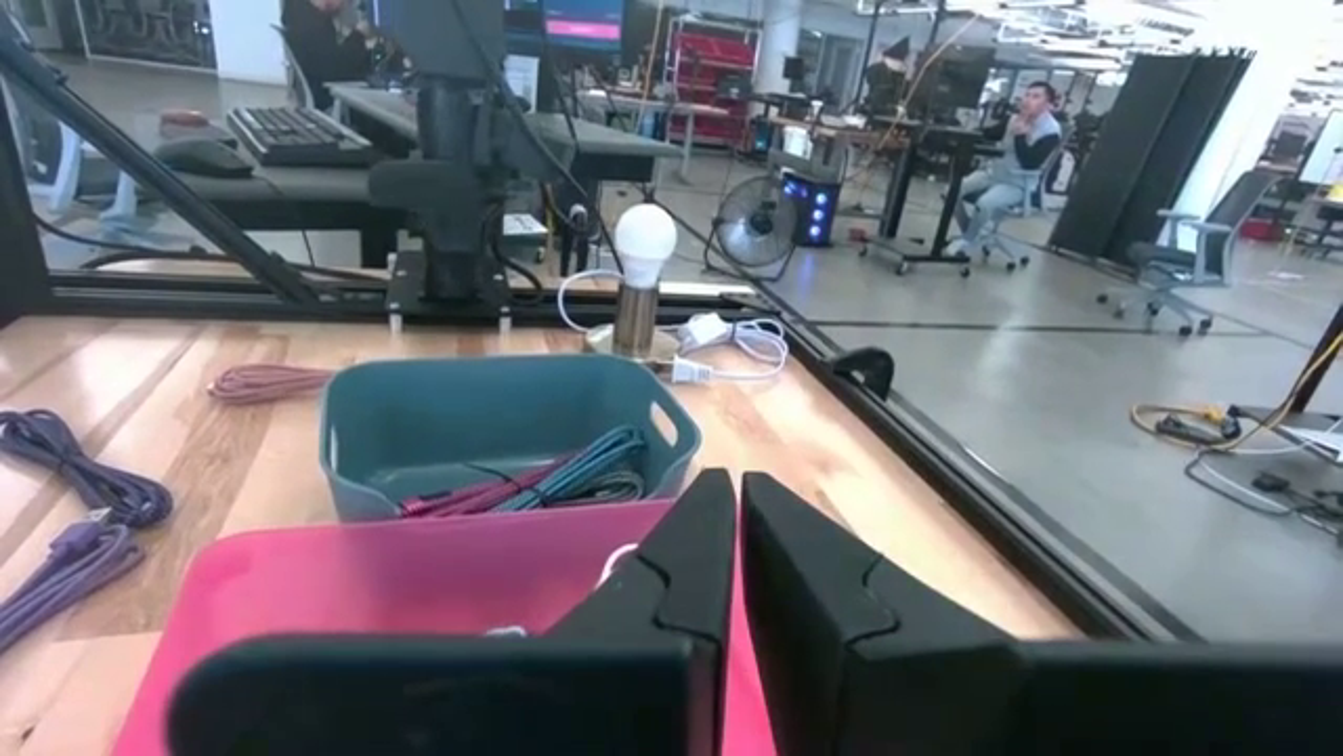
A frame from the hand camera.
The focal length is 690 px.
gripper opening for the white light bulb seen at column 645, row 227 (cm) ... 5
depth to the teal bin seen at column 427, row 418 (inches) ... 18
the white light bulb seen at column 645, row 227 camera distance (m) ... 0.61
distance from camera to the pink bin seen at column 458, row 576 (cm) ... 33
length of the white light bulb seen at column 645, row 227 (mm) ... 76
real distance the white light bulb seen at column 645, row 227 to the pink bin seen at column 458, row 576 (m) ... 0.38
